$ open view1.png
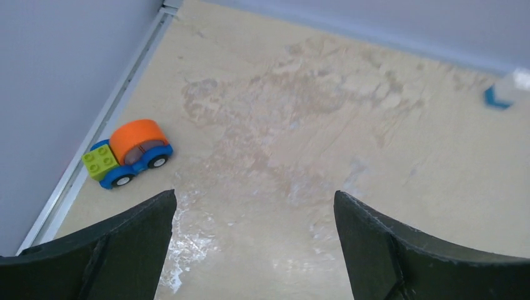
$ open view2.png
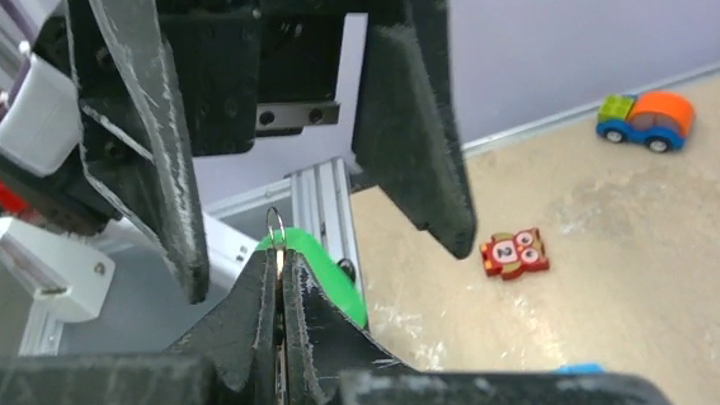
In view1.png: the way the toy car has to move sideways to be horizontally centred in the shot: right.
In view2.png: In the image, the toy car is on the right.
